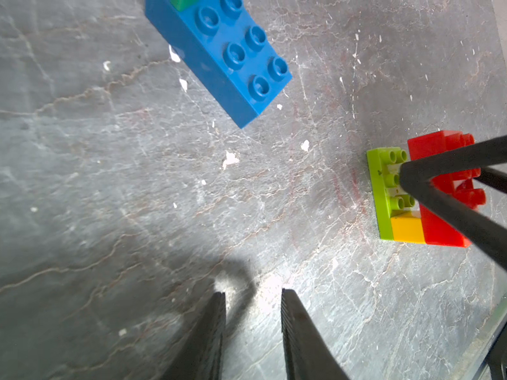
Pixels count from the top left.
Q1. Sweeping upward from the bottom border of the picture, would the yellow brick @ (406, 226) be reached before the blue studded plastic brick @ (214, 35)?
A1. yes

Q2. Which of the blue studded plastic brick @ (214, 35) or the yellow brick @ (406, 226) would a wiper moving downward from the image's top border reach sooner?
A2. the blue studded plastic brick

Q3. If the blue studded plastic brick @ (214, 35) tows the yellow brick @ (406, 226) behind it, which way is the pair heading in the image, right or left?
A3. left

Q4. A hand sweeping in sideways from the right side of the frame would come level with which one first, the yellow brick @ (406, 226) or the blue studded plastic brick @ (214, 35)?
A4. the yellow brick

